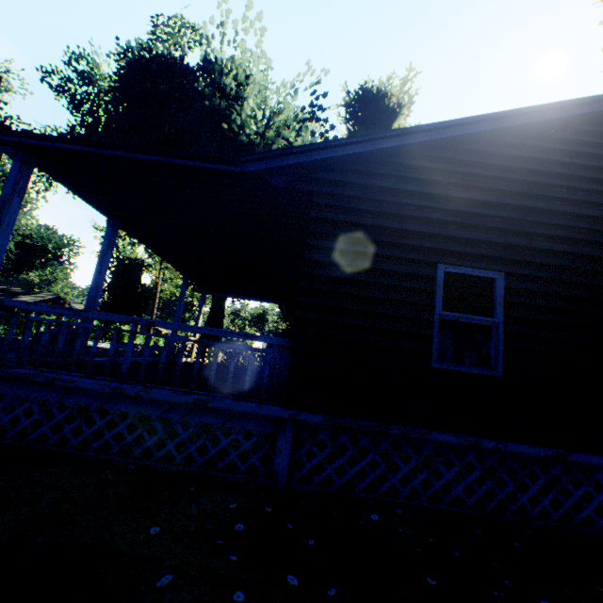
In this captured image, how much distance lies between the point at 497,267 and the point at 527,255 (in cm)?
54

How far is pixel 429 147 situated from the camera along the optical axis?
16.3 ft

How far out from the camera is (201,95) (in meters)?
25.0

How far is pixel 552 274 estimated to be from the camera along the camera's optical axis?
15.5ft

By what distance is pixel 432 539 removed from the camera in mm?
3457

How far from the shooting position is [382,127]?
18.2 metres

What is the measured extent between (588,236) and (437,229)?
2434 mm

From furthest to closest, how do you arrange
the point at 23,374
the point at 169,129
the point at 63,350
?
1. the point at 169,129
2. the point at 63,350
3. the point at 23,374

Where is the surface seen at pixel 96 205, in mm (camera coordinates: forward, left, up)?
(6738, 4580, 2137)

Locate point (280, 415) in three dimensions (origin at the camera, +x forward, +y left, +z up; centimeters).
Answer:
(419, 29, -158)

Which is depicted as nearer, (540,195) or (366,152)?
(366,152)

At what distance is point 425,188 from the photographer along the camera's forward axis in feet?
16.3

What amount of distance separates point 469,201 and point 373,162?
5.57ft

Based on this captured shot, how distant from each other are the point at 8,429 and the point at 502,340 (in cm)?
731

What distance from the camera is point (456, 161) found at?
5078mm

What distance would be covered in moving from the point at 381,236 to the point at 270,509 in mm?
4033

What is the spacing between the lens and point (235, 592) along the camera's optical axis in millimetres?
2297

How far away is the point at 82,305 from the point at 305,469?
251 ft

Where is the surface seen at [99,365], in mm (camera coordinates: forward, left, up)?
(7137, 4784, -1505)

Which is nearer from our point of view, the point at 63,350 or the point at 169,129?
the point at 63,350

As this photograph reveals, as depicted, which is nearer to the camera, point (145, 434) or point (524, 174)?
point (145, 434)

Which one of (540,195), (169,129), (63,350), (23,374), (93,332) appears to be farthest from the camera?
(93,332)

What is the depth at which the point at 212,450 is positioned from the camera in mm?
4270
